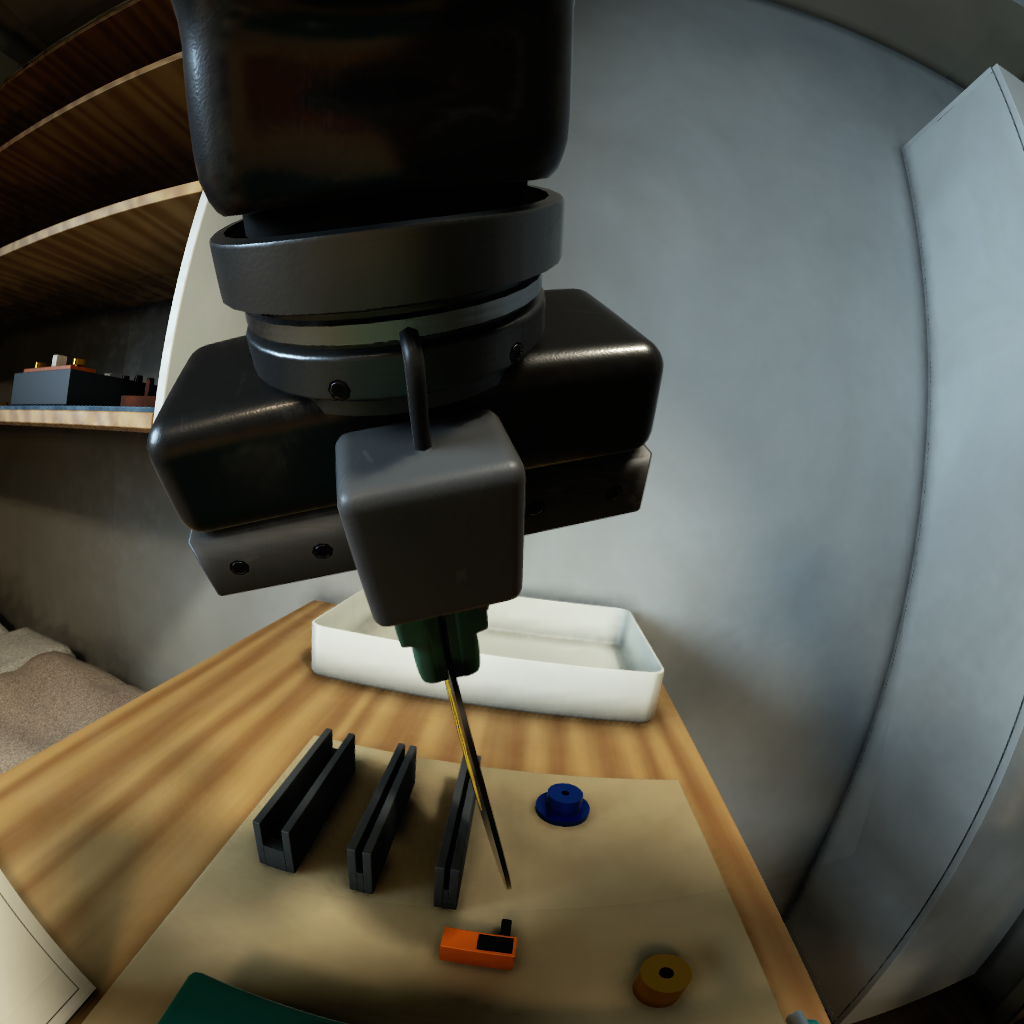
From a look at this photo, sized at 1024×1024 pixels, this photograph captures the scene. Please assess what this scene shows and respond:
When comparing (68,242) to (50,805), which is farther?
(68,242)

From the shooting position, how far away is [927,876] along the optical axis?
518mm

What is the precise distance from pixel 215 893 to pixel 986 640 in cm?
105.4

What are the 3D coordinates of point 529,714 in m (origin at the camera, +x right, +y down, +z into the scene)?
(0.021, 0.241, 0.570)

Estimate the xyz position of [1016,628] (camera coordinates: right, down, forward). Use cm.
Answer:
(80.6, 18.6, 50.5)

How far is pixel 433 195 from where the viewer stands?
0.211ft

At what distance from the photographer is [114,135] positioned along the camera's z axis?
0.584m

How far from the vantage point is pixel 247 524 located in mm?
100

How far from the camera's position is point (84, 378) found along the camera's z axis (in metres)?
0.576

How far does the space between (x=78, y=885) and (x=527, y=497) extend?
14.76 inches

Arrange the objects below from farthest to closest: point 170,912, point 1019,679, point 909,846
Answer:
point 909,846 > point 1019,679 > point 170,912

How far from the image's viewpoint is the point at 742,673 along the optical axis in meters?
0.866

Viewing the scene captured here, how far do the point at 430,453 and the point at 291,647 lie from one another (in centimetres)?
68.3

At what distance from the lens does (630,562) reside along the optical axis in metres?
0.866

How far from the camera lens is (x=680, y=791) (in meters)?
0.407

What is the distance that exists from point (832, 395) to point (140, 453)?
1.455m

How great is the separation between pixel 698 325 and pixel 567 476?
0.846 m

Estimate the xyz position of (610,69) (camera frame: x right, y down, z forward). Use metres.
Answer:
(0.214, -0.961, 0.789)

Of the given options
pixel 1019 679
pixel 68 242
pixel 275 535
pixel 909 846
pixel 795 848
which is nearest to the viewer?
pixel 275 535

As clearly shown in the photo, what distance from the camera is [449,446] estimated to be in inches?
3.38

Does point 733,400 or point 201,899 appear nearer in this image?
point 201,899

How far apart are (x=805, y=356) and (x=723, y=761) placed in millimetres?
813

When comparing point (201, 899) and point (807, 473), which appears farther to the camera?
point (807, 473)
